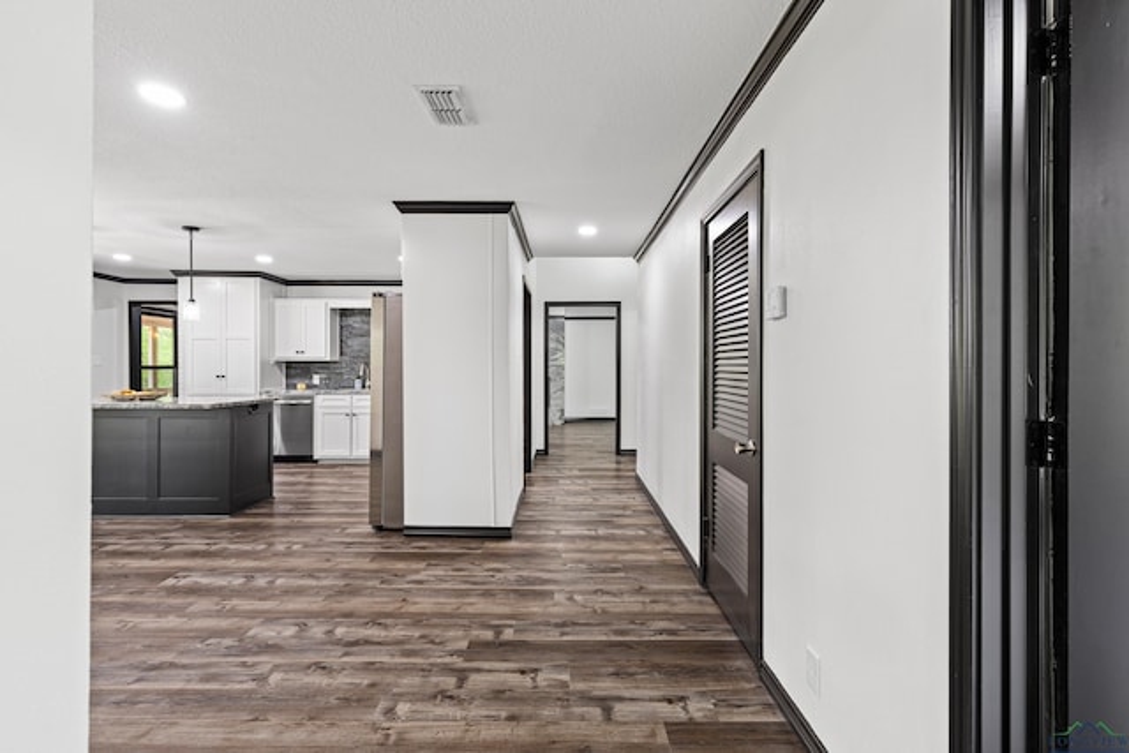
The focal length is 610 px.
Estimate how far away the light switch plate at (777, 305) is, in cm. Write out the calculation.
Opposite edges: (776, 285), (776, 320)
Actual size ~ 12.5 cm
Size in pixels = 320 - 285 = 35 px
Distance from the camera = focal length * actual size / size in pixels = 610 * 12.5 / 35 = 217.9 cm
